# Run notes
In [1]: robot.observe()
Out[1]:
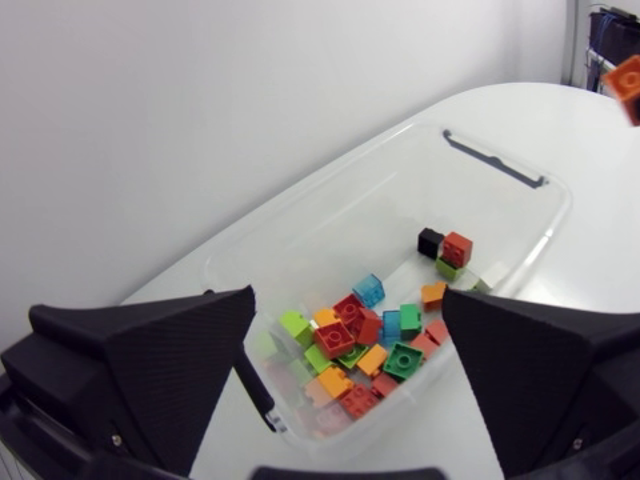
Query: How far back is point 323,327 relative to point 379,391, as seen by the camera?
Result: About 0.051 m
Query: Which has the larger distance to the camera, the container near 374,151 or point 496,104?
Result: Point 496,104
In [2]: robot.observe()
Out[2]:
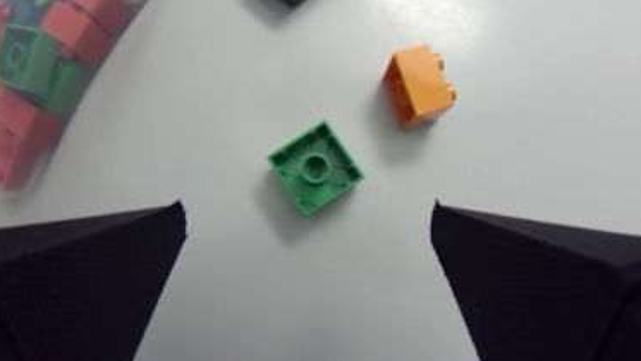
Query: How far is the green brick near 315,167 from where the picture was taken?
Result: About 0.180 m
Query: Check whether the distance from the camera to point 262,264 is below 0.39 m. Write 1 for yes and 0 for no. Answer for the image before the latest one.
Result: 1
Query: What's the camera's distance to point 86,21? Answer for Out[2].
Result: About 0.162 m
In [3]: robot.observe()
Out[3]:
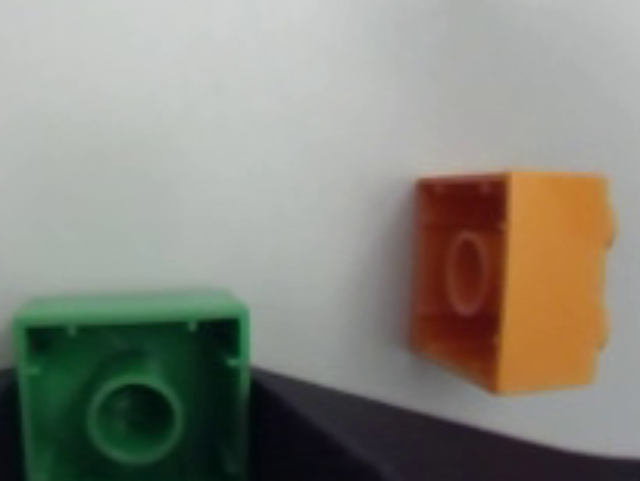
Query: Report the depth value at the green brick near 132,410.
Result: About 0.100 m
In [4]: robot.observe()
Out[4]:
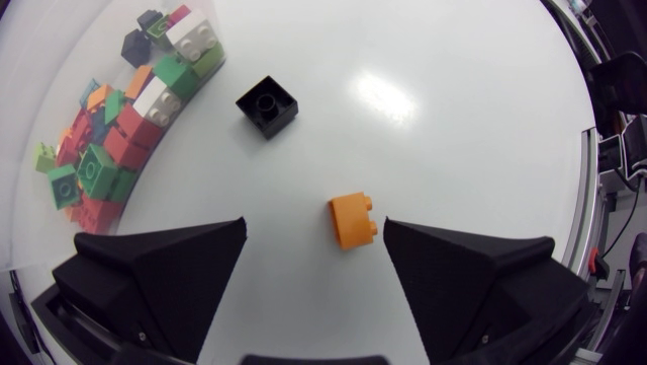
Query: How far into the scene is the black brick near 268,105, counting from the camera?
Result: About 0.164 m
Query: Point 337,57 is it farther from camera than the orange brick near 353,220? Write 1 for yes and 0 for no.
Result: 1
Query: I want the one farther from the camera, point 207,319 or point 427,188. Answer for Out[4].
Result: Point 427,188
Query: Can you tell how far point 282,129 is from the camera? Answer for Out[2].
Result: About 0.195 m
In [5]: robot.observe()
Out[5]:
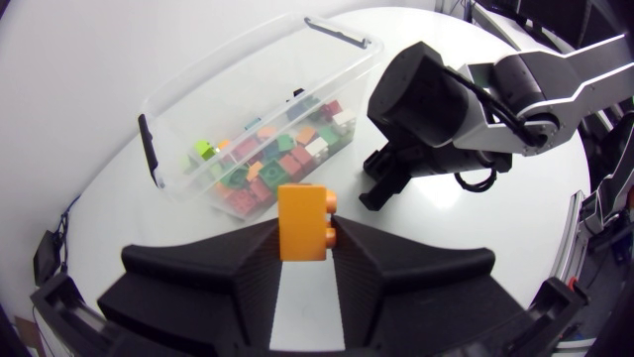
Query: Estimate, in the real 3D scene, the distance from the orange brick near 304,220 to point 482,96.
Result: About 0.153 m
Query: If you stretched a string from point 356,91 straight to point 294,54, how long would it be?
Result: About 0.158 m
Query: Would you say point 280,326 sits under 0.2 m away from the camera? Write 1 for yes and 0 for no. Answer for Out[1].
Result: 0
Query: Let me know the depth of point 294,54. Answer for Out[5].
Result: About 0.355 m
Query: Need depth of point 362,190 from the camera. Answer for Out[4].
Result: About 0.163 m
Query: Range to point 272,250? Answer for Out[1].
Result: About 0.275 m
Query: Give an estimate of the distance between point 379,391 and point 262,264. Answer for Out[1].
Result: About 0.169 m
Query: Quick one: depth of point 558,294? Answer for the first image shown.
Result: About 0.292 m
